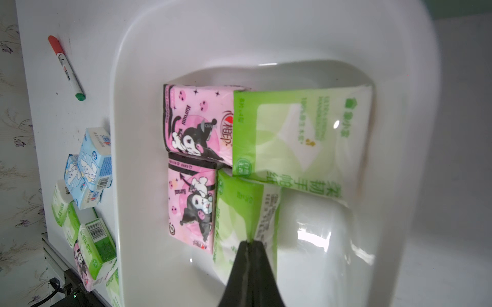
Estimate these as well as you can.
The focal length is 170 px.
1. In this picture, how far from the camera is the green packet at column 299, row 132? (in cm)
9
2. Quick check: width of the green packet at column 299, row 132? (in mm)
68
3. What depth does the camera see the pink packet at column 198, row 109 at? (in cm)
12
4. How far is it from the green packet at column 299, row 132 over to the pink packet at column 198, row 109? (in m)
0.07
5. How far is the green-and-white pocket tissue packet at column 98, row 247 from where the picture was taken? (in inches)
11
